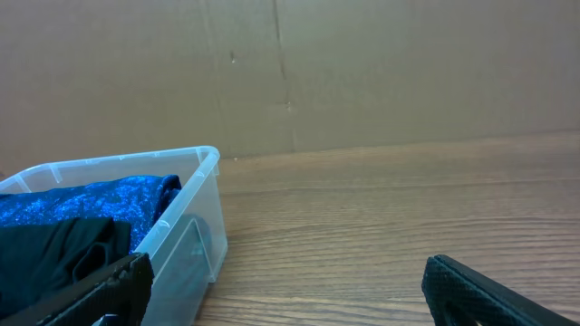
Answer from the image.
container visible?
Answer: yes
